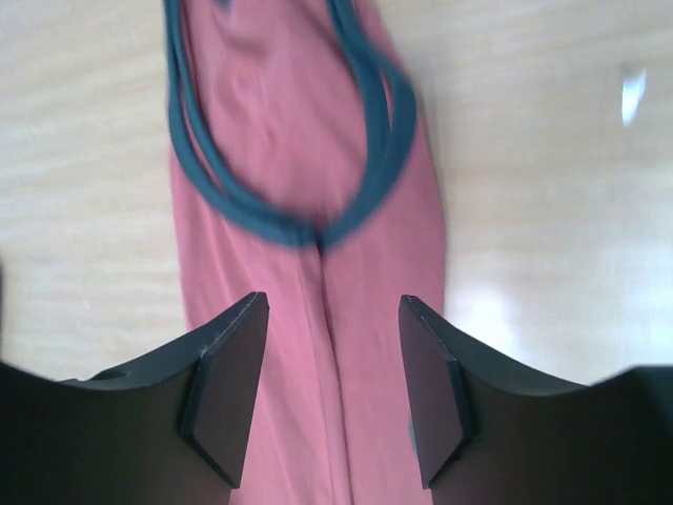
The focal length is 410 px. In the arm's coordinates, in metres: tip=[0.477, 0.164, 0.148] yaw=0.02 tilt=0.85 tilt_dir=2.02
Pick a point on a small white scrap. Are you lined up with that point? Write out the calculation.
Small white scrap: at (634, 83)
Where the gripper would land, going straight down: (420, 259)
Offset right in the picture ≈ 0.108 m
Offset up in the picture ≈ 0.097 m
Picture right, in the arm's axes = (cos(yaw), sin(yaw)) = (cos(0.02), sin(0.02)) = (1.000, 0.020)
Picture up, in the arm's axes = (-sin(yaw), cos(yaw)) = (-0.020, 1.000)
Move = offset right × picture right + offset up × picture up = 0.108 × (1.000, 0.020) + 0.097 × (-0.020, 1.000) = (0.106, 0.099) m
New position = tip + move = (0.477, 0.164) + (0.106, 0.099) = (0.583, 0.263) m
Length of the move = √(0.106² + 0.099²) = 0.145 m
Lined up (within 0.02 m)? 0.145 ≥ 0.02, so no
